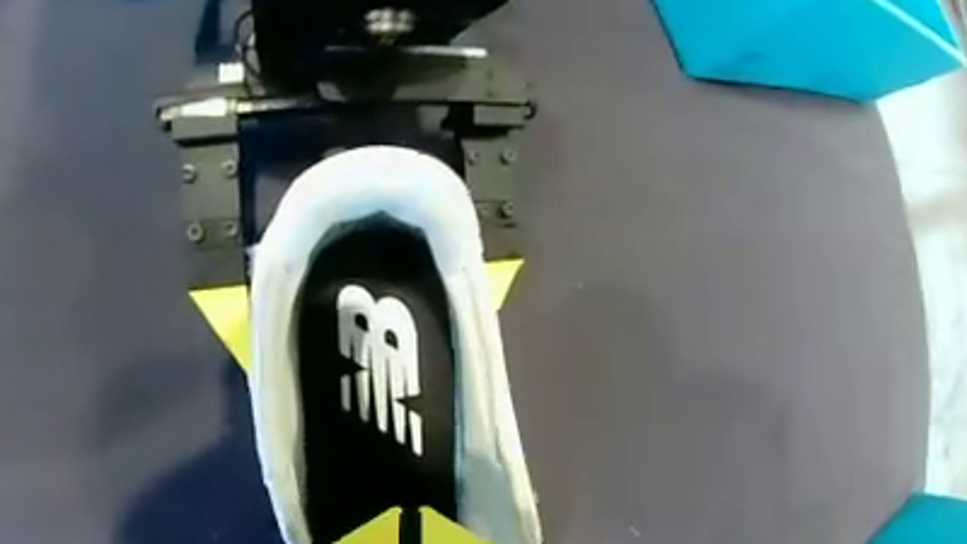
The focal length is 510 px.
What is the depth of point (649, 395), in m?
0.246
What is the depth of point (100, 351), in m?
0.195
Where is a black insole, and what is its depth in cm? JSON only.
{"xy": [371, 315], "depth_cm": 17.8}
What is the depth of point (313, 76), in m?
0.153
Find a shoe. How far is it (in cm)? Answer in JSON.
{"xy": [383, 407], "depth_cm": 17.8}
